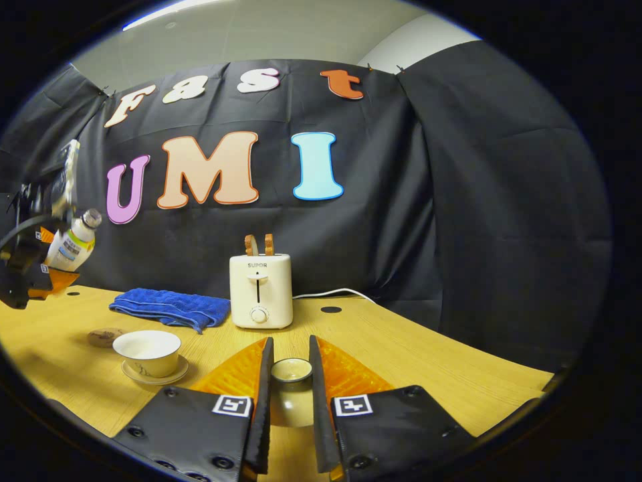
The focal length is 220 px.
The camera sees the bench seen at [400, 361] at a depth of 254mm.
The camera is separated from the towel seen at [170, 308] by 393mm.
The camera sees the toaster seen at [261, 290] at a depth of 403mm.
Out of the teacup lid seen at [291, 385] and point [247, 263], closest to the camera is the teacup lid seen at [291, 385].
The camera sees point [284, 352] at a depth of 308mm.
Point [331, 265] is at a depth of 710mm.
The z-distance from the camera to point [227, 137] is 703mm.
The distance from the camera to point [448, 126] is 605mm.
